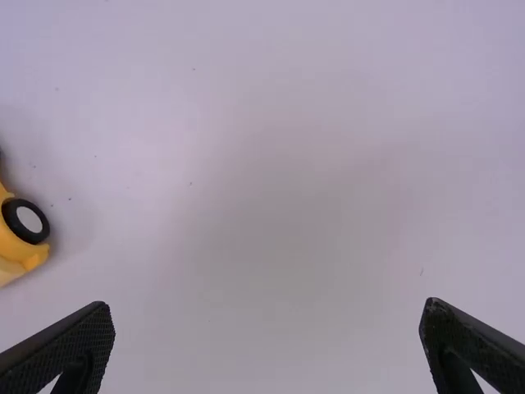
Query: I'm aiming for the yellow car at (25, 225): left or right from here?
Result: left
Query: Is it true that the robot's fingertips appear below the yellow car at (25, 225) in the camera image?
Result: yes
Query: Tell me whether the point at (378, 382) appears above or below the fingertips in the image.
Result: below
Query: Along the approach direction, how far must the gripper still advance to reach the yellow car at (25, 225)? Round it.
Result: 3 inches
